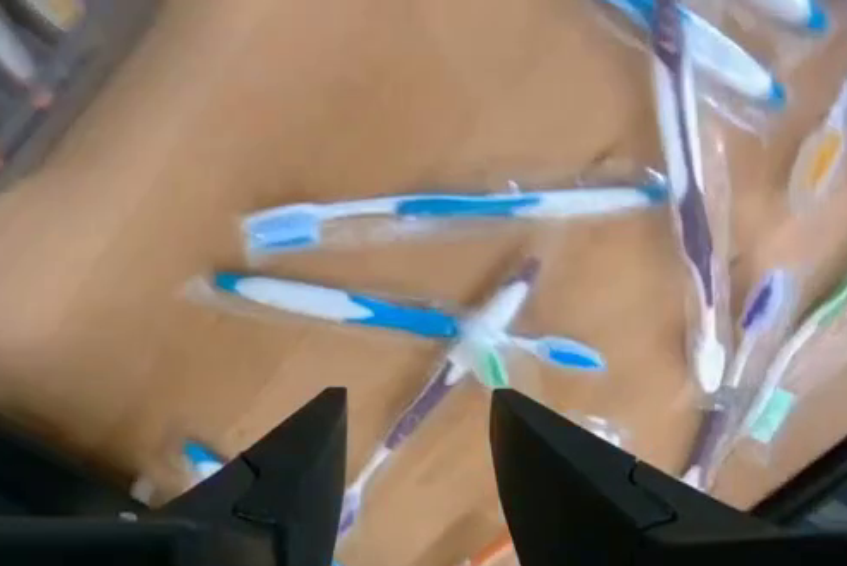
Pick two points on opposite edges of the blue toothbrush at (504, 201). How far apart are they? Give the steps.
Actual span ≈ 17.8 cm
Edge pixels: (245, 233), (663, 183)
Apparent span = √((663 - 245)² + (233 - 183)²) = 421 px
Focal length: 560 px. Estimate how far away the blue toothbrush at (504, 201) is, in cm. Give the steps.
Distance from the camera = focal length · actual span / apparent span = 560 · 17.8 / 421 = 23.7 cm
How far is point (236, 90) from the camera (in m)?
0.217
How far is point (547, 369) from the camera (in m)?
0.276
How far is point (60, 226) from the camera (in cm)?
23.5
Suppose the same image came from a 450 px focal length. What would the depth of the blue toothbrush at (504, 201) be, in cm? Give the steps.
Distance from the camera = focal length · actual span / apparent span = 450 · 17.8 / 421 = 19.0 cm
